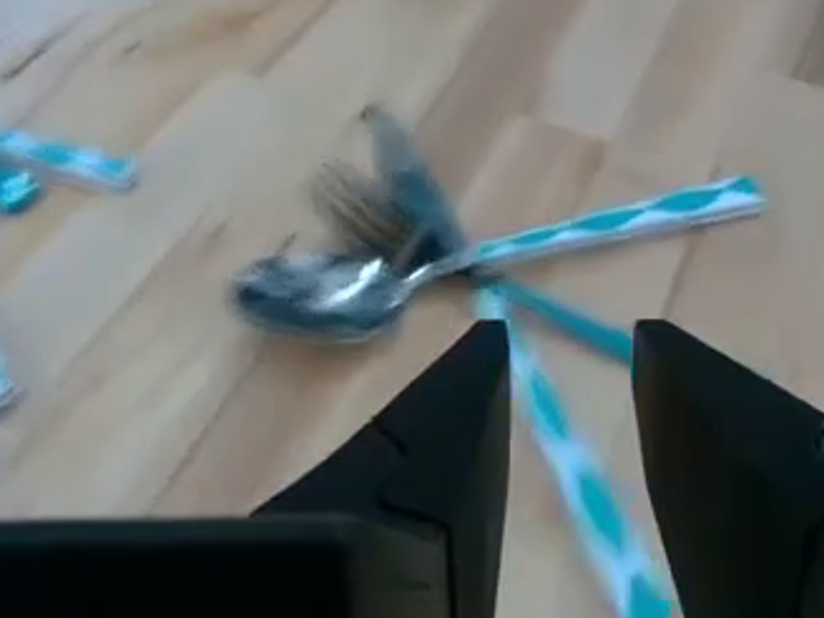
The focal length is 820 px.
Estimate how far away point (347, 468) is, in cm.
6.6
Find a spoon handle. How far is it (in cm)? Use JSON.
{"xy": [694, 207], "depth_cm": 31.4}
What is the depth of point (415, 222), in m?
0.306
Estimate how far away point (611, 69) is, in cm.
37.6
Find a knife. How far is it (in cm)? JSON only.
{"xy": [621, 561], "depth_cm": 22.7}
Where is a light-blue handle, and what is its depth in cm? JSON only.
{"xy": [106, 172], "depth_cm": 31.5}
